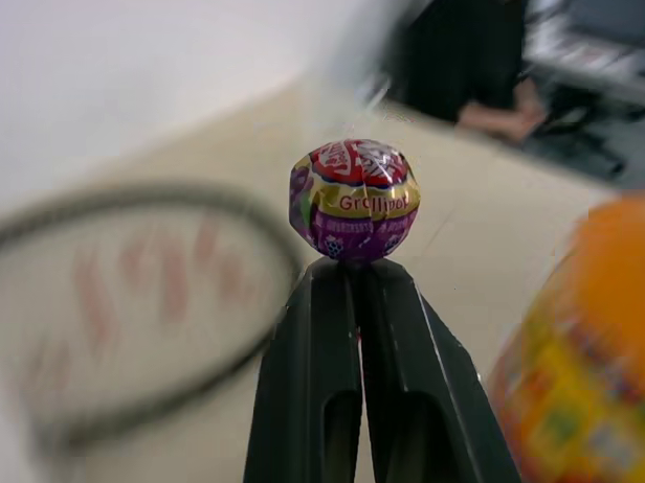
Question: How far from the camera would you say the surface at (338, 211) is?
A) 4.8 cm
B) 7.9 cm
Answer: B

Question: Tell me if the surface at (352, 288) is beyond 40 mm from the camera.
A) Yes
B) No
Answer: A

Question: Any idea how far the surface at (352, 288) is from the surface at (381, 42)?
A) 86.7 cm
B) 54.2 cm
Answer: A

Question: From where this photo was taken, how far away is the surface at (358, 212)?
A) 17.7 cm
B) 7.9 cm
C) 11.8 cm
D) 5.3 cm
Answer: B

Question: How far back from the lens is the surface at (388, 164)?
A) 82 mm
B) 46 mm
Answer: A

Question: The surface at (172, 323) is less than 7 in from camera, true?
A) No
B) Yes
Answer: A

